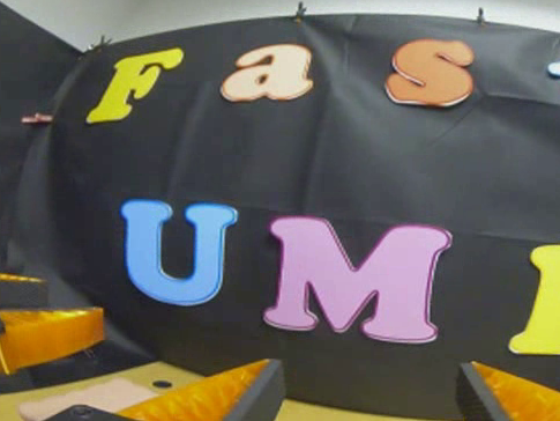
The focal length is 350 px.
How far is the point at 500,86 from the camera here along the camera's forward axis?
63.7 centimetres

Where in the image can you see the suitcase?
(94, 396)

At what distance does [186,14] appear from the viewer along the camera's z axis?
1001mm

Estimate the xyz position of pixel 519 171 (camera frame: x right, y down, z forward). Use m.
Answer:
(0.481, -0.106, 0.596)

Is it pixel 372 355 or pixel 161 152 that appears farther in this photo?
pixel 161 152

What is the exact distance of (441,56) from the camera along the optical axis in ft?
2.328

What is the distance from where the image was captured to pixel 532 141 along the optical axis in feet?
1.939

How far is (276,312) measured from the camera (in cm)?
74.5

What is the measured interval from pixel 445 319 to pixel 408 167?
0.366m

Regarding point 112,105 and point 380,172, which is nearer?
point 380,172

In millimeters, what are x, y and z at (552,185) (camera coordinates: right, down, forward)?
(554, -78, 563)

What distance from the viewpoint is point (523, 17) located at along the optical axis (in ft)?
2.211

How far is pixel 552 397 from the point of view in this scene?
74mm

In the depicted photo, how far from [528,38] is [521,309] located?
0.787m

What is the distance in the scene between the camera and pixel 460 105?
2.186ft

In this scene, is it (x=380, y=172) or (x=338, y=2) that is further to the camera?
(x=338, y=2)

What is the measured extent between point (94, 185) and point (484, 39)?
1.106 m

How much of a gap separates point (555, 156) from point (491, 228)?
248 mm
